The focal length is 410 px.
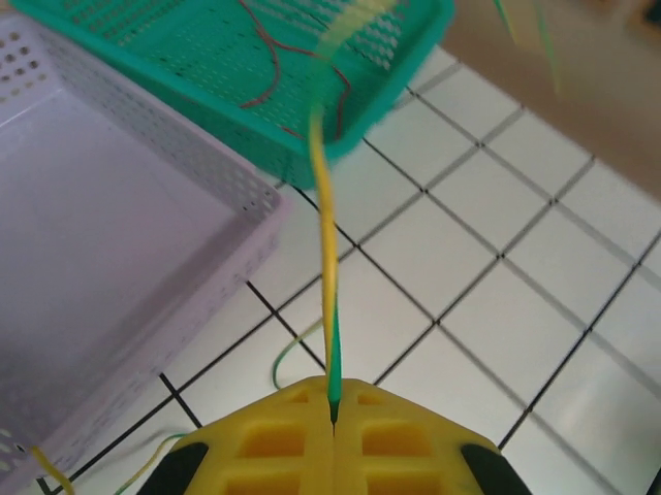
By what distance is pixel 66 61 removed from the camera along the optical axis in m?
0.39

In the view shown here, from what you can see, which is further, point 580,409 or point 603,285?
point 603,285

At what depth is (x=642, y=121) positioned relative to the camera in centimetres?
45.8

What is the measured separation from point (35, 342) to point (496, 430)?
0.37 meters

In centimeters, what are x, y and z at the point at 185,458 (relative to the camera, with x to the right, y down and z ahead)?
(-2.1, 3.1, 6.1)

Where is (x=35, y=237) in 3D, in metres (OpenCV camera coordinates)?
(-0.261, -0.011, 0.360)

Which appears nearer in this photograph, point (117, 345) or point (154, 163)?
point (117, 345)

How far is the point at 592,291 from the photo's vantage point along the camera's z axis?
387mm

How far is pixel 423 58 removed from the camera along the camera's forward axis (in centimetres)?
36.5

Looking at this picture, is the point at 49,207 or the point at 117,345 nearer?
the point at 117,345

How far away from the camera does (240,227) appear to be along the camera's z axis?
38.2cm

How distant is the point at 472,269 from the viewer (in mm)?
387

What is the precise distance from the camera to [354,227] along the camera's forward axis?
0.40 meters

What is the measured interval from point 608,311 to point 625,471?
13.5 centimetres

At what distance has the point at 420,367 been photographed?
34.0 centimetres

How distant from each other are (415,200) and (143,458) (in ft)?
1.07

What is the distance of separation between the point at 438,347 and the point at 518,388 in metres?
0.07
